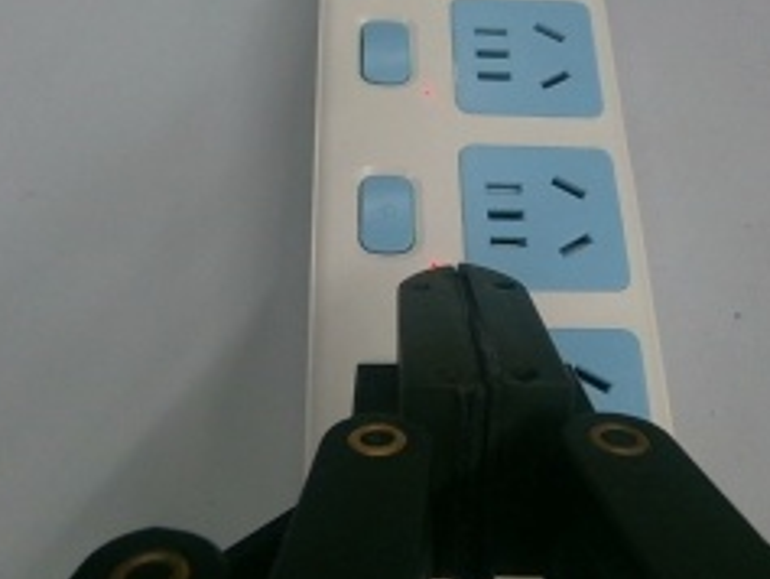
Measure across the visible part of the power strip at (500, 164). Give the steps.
Actual size ≈ 6.9 cm
Opposite edges: (317, 180), (628, 154)
Apparent size = √((628 − 317)² + (180 − 154)²) = 312 px
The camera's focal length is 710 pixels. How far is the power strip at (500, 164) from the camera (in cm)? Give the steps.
Depth = focal length × actual size / apparent size = 710 × 6.9 / 312 = 15.7 cm
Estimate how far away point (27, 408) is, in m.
0.16
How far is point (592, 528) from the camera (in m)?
0.07
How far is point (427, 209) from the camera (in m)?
0.15
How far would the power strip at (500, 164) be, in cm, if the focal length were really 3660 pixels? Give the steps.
Depth = focal length × actual size / apparent size = 3660 × 6.9 / 312 = 80.9 cm
